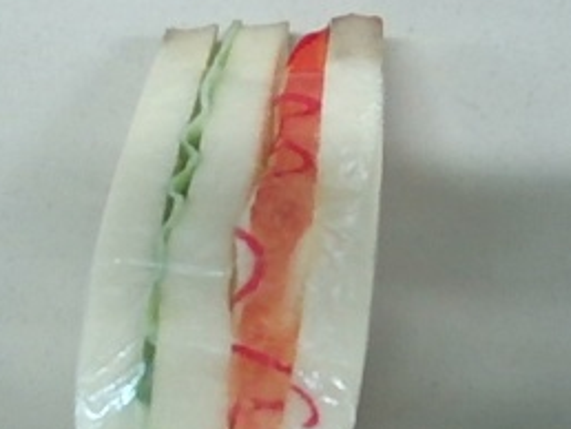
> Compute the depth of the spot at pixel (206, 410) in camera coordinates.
127 millimeters
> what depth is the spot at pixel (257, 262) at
141 millimeters
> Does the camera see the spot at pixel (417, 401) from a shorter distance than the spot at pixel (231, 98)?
no
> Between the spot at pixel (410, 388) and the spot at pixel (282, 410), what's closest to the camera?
the spot at pixel (282, 410)
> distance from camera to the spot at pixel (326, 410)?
129 millimeters
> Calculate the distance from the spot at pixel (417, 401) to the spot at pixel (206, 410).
104 millimeters
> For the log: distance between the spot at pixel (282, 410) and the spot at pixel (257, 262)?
25 millimeters
